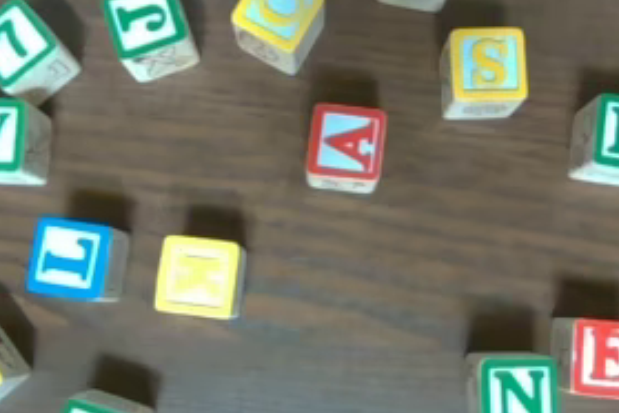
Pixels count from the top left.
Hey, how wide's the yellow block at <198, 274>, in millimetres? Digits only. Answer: 32
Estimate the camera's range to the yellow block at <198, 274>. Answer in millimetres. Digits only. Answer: 285
